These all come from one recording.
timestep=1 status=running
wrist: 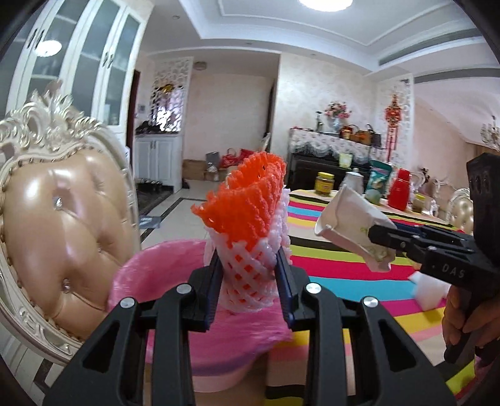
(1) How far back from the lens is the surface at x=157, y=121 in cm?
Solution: 294 cm
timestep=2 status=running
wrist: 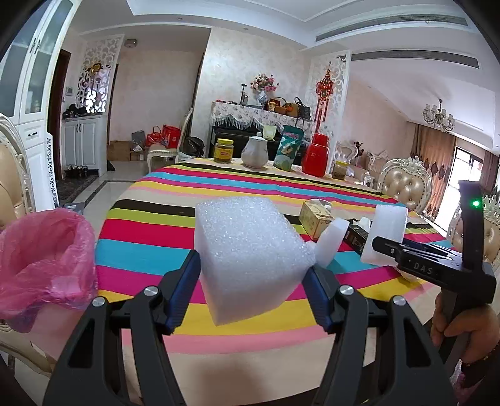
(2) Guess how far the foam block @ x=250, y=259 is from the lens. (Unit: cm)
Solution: 10 cm
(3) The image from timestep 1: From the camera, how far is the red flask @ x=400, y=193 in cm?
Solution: 85 cm
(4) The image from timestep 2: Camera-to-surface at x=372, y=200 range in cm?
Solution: 80 cm
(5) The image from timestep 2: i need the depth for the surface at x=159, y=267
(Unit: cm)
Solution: 24 cm
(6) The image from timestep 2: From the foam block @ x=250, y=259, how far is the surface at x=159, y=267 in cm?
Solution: 20 cm
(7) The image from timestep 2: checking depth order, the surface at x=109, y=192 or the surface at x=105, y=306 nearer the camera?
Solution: the surface at x=105, y=306
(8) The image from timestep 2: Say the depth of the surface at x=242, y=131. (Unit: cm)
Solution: 246 cm
